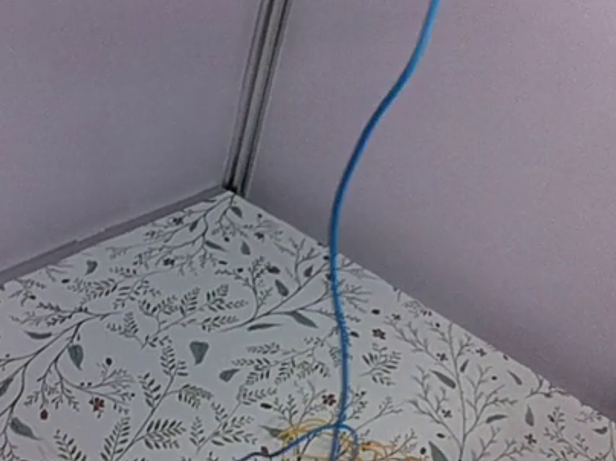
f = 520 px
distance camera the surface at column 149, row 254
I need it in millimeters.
Close to 592 millimeters.
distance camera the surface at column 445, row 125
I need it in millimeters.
Close to 633 millimeters.
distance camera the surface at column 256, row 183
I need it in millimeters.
Close to 819 millimeters.
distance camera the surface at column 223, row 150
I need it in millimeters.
Close to 775 millimeters.
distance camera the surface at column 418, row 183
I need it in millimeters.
Close to 678 millimeters.
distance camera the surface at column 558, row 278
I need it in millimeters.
Close to 610 millimeters.
